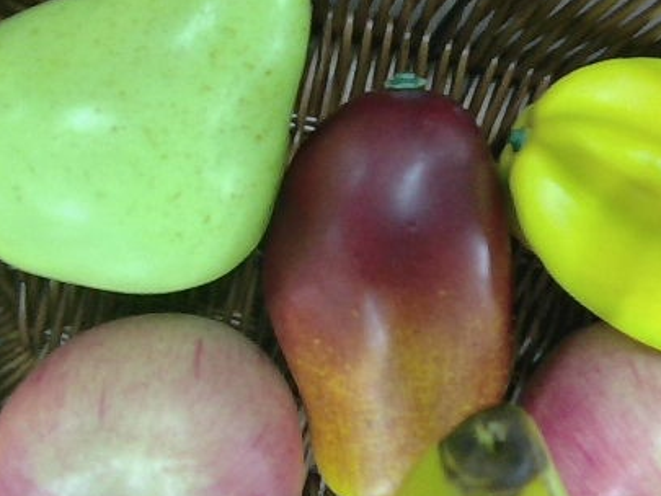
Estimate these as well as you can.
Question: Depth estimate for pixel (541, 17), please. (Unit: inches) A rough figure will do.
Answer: 8in

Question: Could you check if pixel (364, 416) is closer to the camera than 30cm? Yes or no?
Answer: Yes

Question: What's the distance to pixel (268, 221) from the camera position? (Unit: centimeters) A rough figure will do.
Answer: 18cm

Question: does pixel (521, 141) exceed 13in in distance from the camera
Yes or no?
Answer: No

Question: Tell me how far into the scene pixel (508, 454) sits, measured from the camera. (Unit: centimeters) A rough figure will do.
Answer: 12cm

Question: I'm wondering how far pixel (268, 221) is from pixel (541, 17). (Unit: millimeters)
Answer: 90mm

